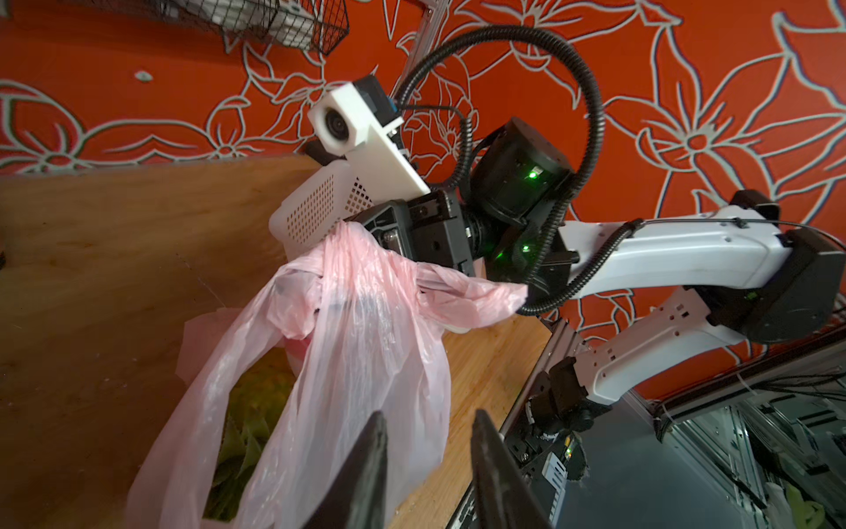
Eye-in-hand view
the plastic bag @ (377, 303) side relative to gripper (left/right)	left
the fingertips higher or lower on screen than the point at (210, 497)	higher
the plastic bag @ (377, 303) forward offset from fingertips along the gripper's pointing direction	6.7 centimetres
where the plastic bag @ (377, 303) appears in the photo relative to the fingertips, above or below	above
